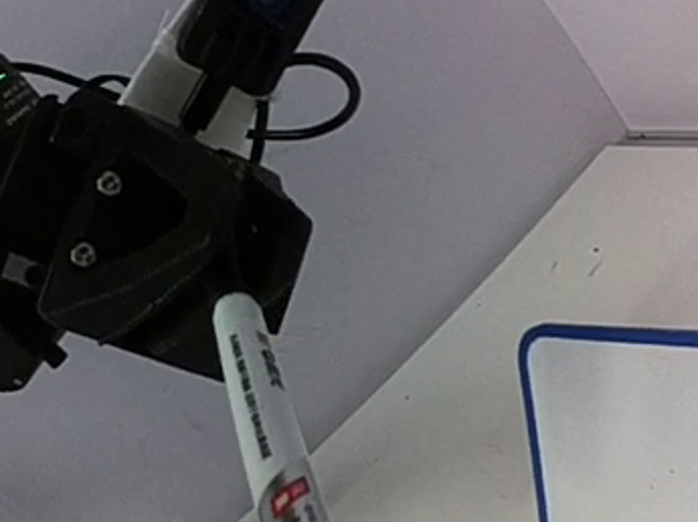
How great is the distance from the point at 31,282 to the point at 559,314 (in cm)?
54.5

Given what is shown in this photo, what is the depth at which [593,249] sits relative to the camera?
69.2 cm

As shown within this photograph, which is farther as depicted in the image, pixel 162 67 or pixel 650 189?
pixel 650 189

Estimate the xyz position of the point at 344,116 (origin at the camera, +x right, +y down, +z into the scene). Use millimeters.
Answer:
(-4, -155, 738)

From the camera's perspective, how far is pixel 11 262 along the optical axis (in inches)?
7.68

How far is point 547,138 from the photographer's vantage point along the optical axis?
827 millimetres

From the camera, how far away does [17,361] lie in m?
0.29

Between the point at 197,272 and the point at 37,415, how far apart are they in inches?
23.78

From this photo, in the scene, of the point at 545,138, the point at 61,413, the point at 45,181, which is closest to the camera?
the point at 45,181

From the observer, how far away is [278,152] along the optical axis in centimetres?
72.4

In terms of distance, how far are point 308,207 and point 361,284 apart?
105 millimetres

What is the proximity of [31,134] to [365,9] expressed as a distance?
594 millimetres

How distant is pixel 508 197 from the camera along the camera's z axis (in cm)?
82.1

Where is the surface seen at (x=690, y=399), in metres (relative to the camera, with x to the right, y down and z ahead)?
(0.131, 0.053, 0.243)

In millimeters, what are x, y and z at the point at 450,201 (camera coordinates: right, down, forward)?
(117, -68, 795)

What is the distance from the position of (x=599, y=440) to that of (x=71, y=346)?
540 mm

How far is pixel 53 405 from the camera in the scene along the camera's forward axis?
66.5 centimetres

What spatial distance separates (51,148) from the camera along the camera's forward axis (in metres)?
0.20

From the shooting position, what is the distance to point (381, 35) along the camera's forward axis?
0.74m

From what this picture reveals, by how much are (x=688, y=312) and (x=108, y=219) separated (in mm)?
491

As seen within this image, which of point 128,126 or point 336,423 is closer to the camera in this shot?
point 128,126

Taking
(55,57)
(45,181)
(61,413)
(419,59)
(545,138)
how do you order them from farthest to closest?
(545,138)
(419,59)
(61,413)
(55,57)
(45,181)

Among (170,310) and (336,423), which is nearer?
(170,310)
